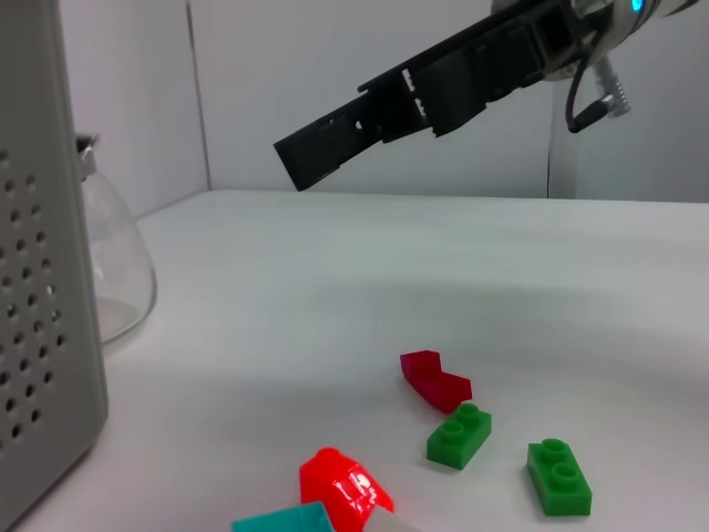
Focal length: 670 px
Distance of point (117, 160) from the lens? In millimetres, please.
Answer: 660 millimetres
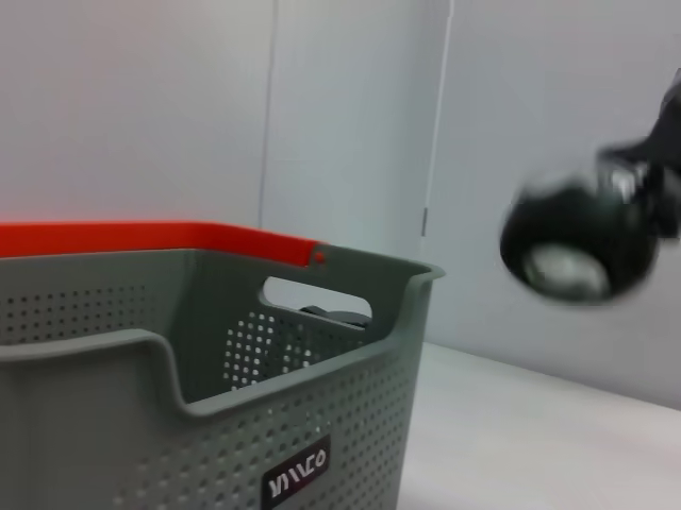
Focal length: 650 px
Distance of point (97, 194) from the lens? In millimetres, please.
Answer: 512 millimetres
